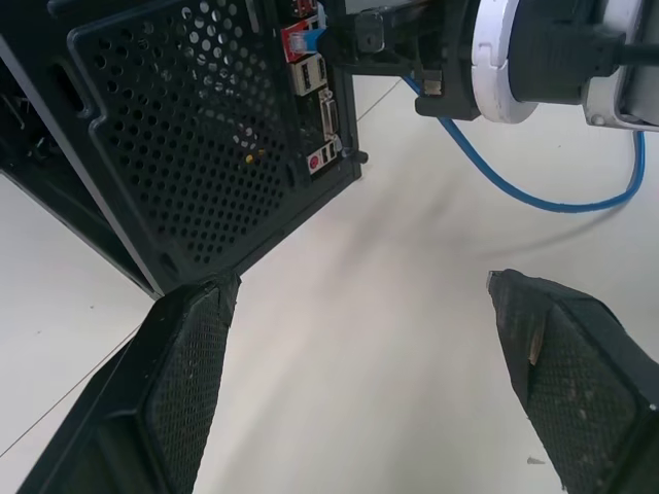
point column 361, row 157 depth (from camera) ... 333 mm
point column 325, row 251 distance from lens ... 288 mm
point column 266, row 63 / point column 179, row 463 distance ... 220 mm
point column 179, row 463 camera range ... 67 mm
sensor-to-point column 252, row 136 distance ... 245 mm
